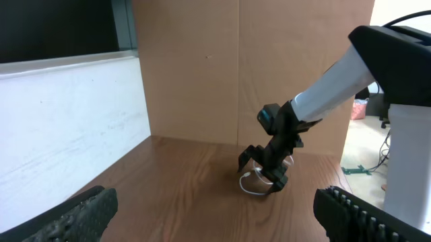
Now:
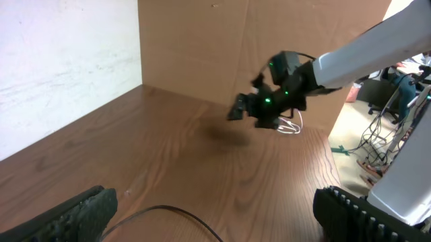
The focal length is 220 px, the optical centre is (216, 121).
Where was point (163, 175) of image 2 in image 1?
[178, 226]
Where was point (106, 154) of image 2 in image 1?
[121, 212]
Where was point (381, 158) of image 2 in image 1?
hidden
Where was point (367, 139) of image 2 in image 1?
[386, 155]
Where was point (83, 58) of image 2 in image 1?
[95, 121]
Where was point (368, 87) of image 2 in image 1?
[375, 101]
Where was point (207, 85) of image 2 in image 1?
[212, 127]
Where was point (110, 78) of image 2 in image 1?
[120, 135]
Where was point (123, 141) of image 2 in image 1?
[137, 196]
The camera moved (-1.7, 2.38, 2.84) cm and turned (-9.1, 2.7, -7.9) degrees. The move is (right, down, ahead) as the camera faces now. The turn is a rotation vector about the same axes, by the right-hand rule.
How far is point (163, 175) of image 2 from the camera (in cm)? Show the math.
Match in image 1: (178, 226)
Lens distortion: small
Without the rotation = (178, 226) rotated by (9.1, -2.7, 7.9) degrees = (159, 180)
Shift in y = 180 - 175 = 5 px, too small to triangulate
Depth: about 53.7 cm
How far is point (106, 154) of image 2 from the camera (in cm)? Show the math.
Match in image 1: (121, 212)
Lens distortion: small
Without the rotation = (121, 212) rotated by (9.1, -2.7, 7.9) degrees = (104, 161)
Shift in y = 161 - 154 = 7 px, too small to triangulate
Depth: about 56.5 cm
